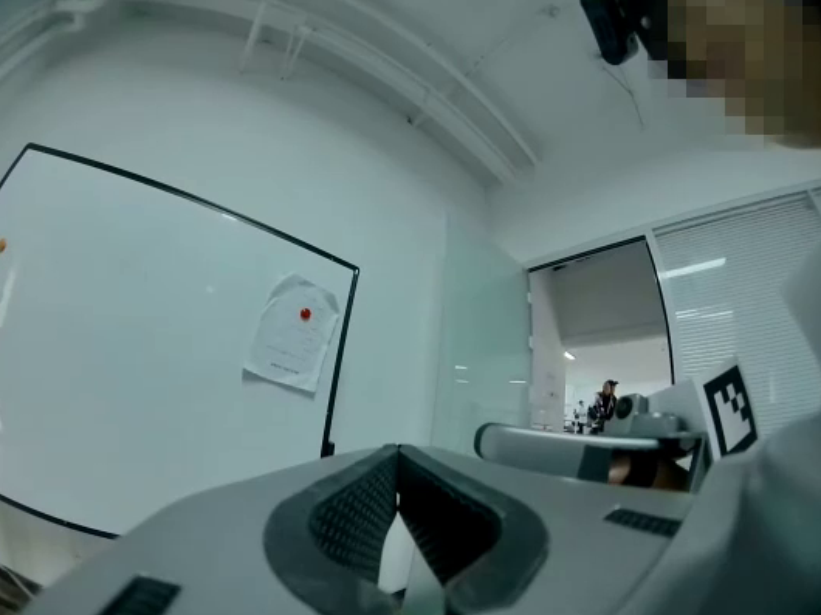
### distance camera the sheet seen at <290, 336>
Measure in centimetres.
60.1 centimetres.

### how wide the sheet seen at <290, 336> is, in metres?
0.201 metres.

